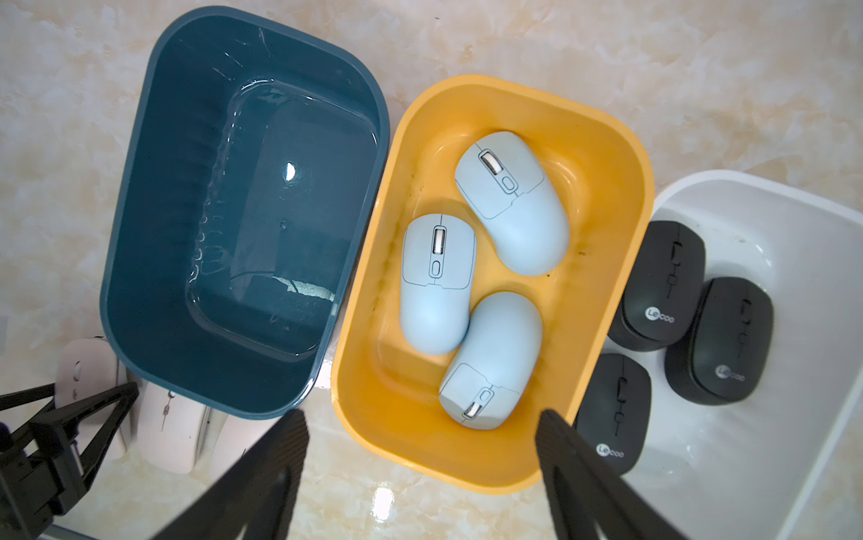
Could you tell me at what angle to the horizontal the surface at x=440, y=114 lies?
83°
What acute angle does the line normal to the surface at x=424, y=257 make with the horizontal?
69°
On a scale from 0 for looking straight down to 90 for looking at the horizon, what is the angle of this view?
7°
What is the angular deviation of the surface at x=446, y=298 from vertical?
87°
